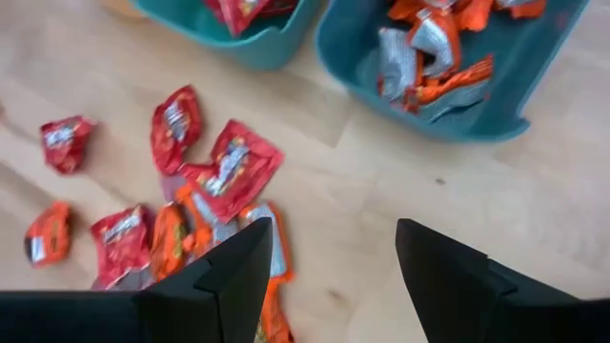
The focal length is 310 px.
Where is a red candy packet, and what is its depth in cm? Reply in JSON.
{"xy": [176, 118], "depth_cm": 30.1}
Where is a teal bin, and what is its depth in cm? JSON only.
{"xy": [524, 41], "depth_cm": 23.8}
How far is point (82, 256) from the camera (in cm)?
33.4
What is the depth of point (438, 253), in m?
0.078
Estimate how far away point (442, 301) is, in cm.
7.6
